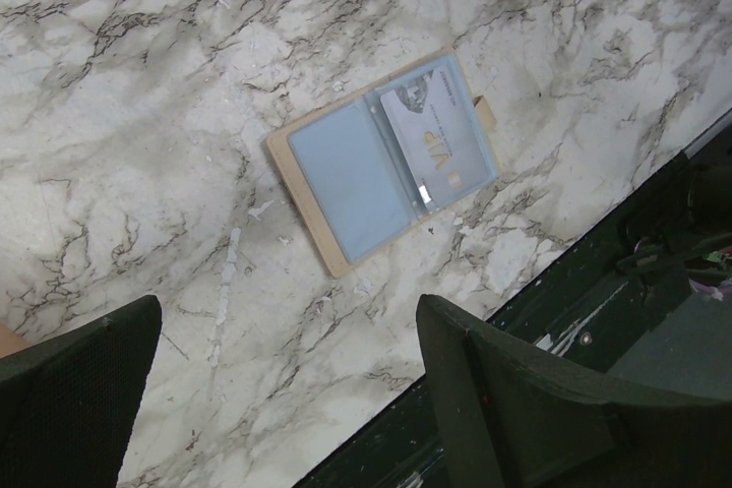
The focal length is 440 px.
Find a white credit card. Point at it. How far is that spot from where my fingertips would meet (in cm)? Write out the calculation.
Where the fingertips would meet: pixel (288, 304), depth ~ 14.9 cm
White credit card: pixel (424, 111), depth ~ 30.1 cm
Ahead = object depth - fingertip depth = 30.1 - 14.9 = 15.2 cm
Right of the fingertips ~ 8.5 cm
Down from the fingertips ~ -11.3 cm
Straight-line distance = sqrt(ahead**2 + right**2 + down**2) = sqrt(15.2**2 + 8.5**2 + (-11.3)**2) = 20.8 cm
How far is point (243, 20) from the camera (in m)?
0.269
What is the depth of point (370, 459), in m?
0.330
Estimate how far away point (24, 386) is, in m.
0.077
